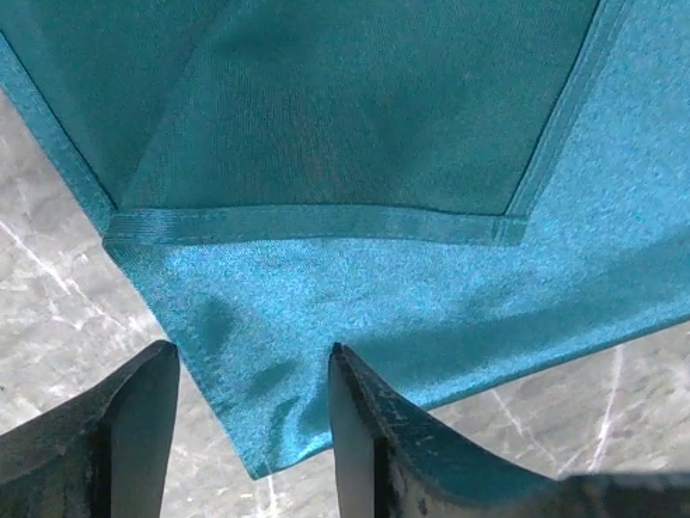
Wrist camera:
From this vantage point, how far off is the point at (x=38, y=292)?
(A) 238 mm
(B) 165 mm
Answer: B
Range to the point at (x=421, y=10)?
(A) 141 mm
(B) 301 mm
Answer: A
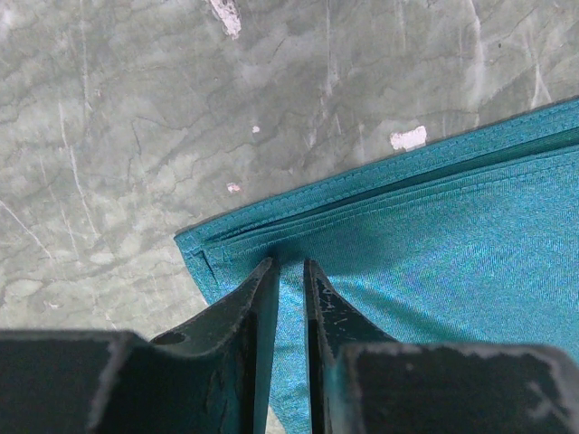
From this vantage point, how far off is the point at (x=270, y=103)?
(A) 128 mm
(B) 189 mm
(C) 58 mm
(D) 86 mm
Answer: A
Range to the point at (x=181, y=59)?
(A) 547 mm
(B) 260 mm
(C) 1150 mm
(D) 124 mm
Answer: D
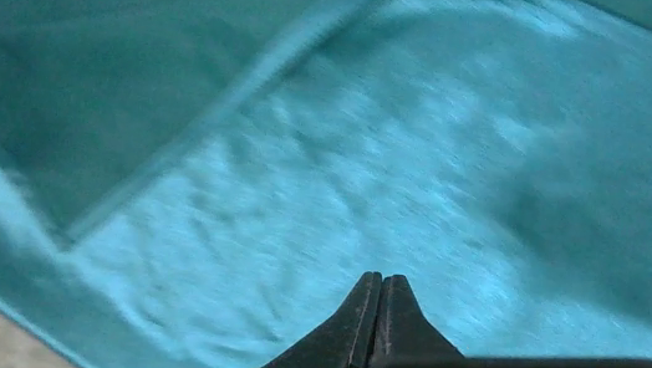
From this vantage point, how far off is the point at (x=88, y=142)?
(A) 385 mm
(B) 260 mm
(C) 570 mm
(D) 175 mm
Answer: B
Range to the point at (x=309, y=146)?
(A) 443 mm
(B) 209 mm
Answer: B
